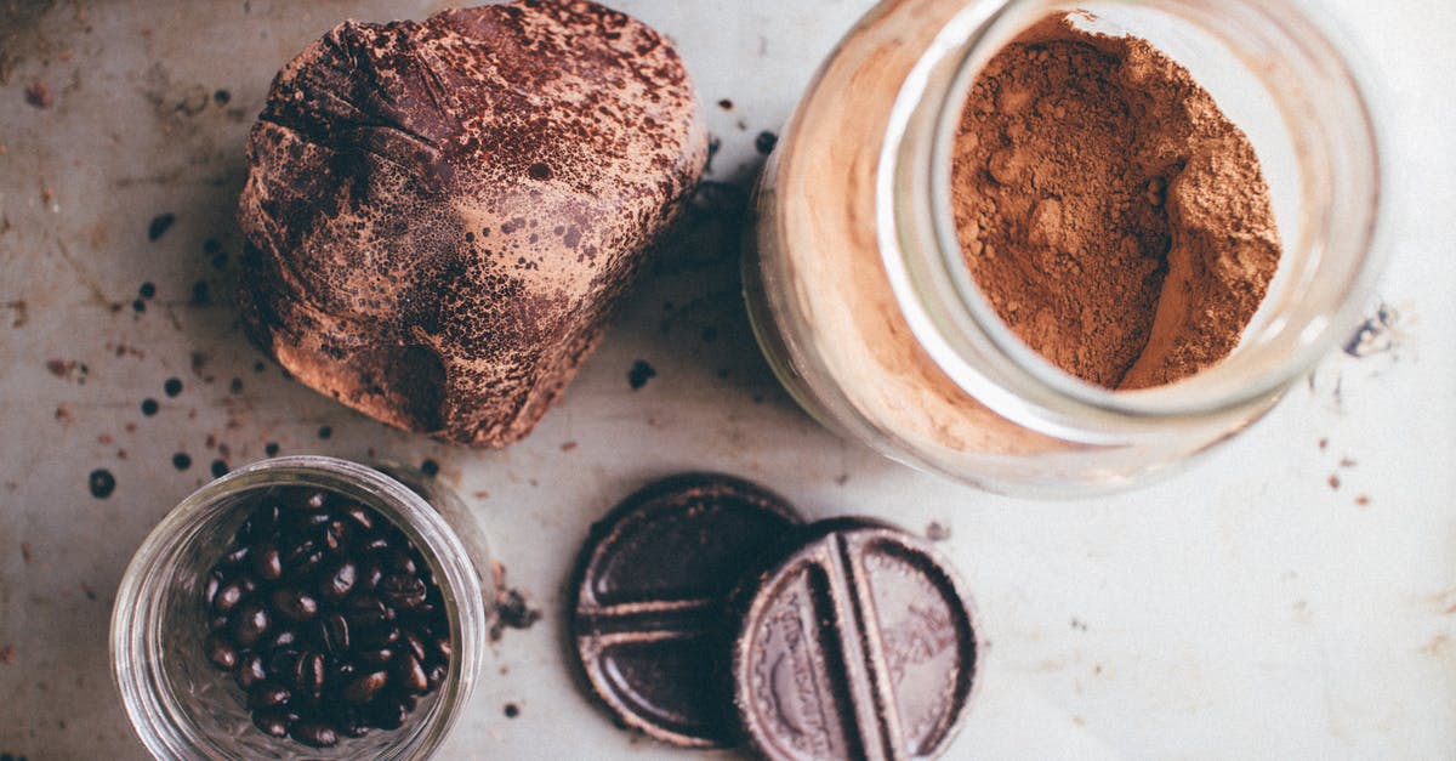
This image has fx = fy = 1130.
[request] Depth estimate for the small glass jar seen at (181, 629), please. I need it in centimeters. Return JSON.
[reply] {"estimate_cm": 22.9}
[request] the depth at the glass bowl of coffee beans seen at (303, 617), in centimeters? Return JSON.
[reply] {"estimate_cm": 21.8}
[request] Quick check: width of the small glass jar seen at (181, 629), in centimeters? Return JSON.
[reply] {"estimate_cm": 7.6}
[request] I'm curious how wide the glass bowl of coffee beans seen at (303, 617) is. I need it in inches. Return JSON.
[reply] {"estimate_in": 2.9}
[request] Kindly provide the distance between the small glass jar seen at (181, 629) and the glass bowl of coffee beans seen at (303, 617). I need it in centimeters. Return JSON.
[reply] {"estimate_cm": 3.1}
